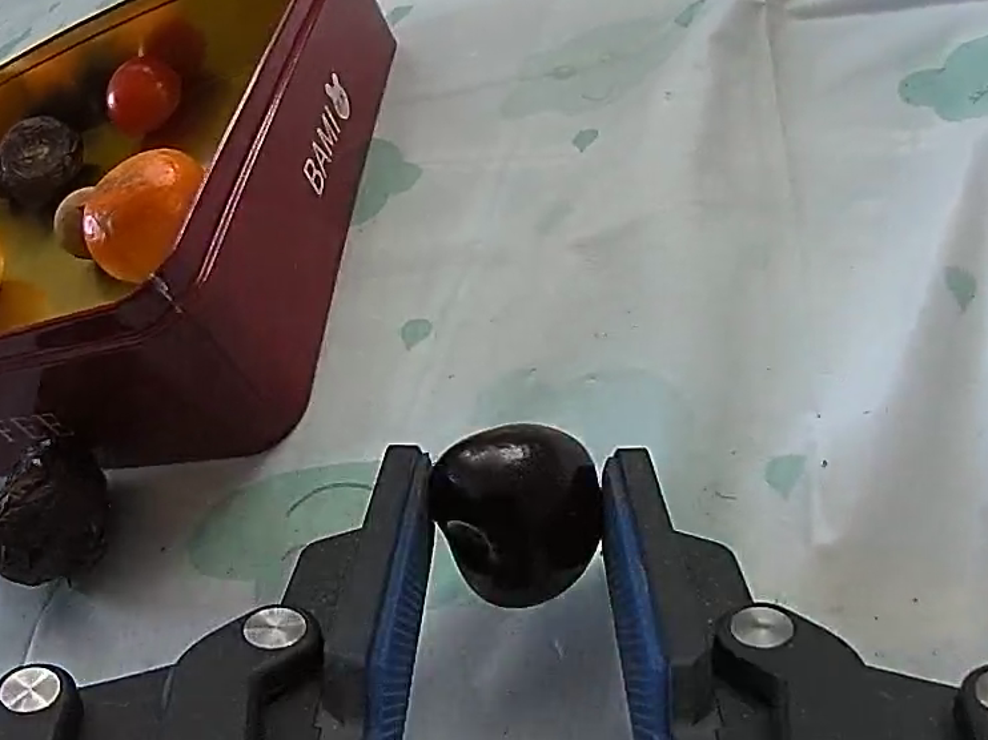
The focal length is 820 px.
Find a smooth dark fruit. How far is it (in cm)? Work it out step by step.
Position in the image: (517, 514)
Edges: (451, 550), (597, 470)
Size in the image = sqrt((597 - 451)^2 + (550 - 470)^2) = 166 px
Physical size: about 2.4 cm
Distance from the camera = focal length * physical size / size in the image = 820 * 2.4 / 166 = 11.9 cm
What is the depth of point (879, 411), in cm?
13.1
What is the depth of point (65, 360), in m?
0.152
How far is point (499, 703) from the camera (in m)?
0.120
